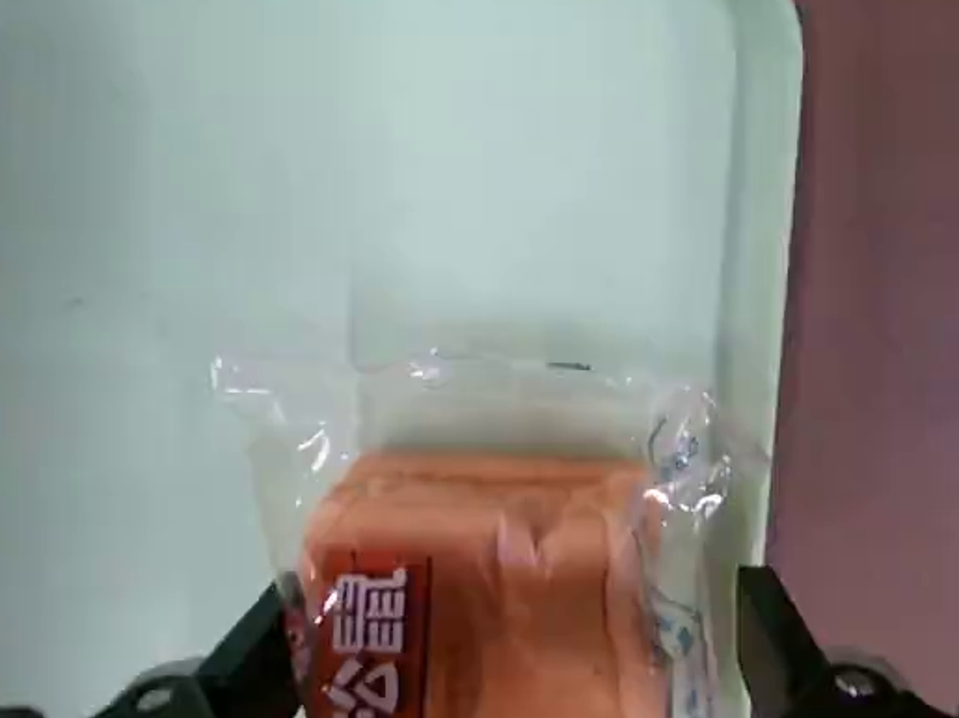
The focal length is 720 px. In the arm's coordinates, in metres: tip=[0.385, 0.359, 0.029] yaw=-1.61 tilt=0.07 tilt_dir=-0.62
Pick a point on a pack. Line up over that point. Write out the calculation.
Pack: at (498, 598)
Where the gripper would land: (534, 573)
Error right in the picture ≈ -0.006 m
Error up in the picture ≈ 0.006 m (as if seen from straight overhead; perspective puts the point's pixel below the landing spot)
Picture right, in the arm's axes = (cos(yaw), sin(yaw)) = (cos(-1.61), sin(-1.61)) = (-0.039, -0.999)
Picture up, in the arm's axes = (-sin(yaw), cos(yaw)) = (0.999, -0.039)
Move = error right × picture right + error up × picture up = -0.006 × (-0.039, -0.999) + 0.006 × (0.999, -0.039) = (0.006, 0.006) m
Goal = tip + move = (0.385, 0.359) + (0.006, 0.006) = (0.391, 0.365) m
Length of the move = √(0.006² + 0.006²) = 0.008 m
Already lined up (within 0.02 m)? 0.008 < 0.02, so yes
